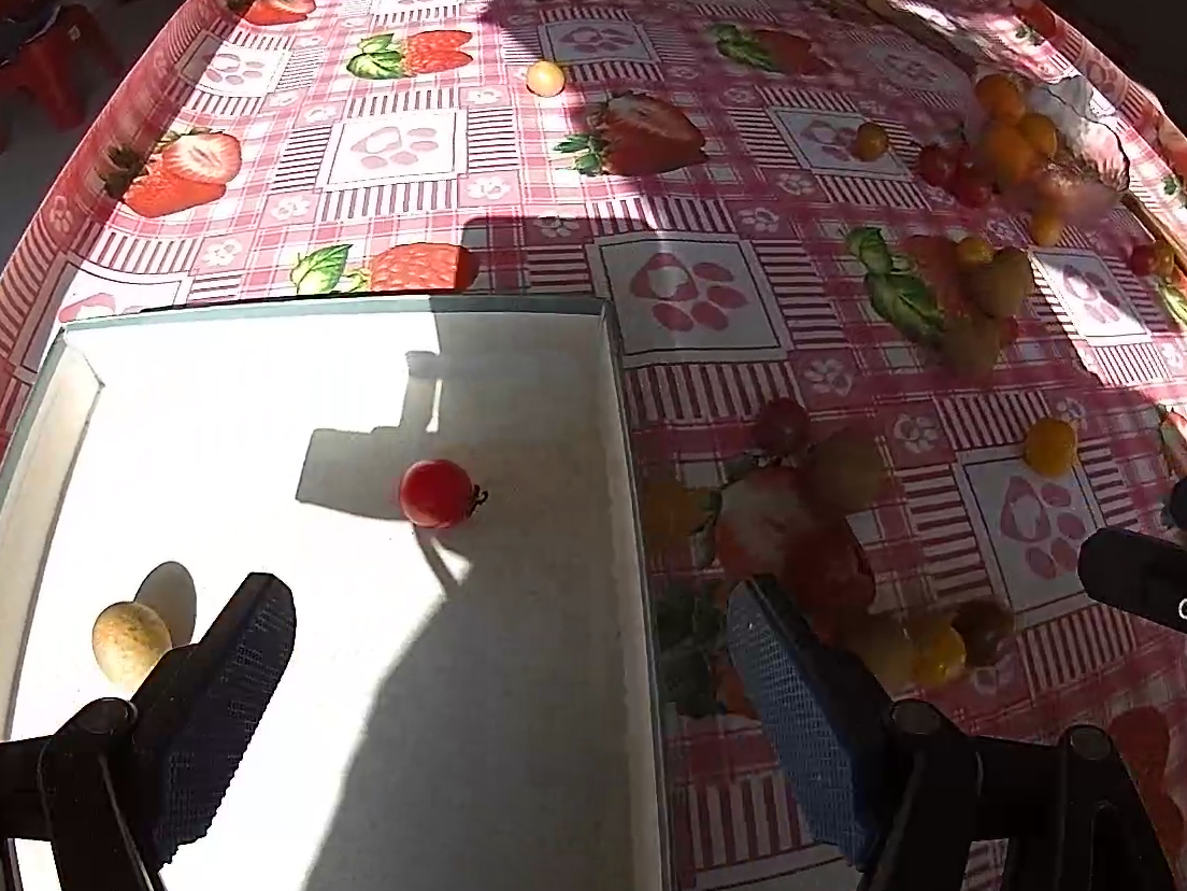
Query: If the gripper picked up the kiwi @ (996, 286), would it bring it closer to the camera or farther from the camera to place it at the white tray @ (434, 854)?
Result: closer
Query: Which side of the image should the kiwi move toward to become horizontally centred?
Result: left
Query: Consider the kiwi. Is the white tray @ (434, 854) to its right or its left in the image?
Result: left
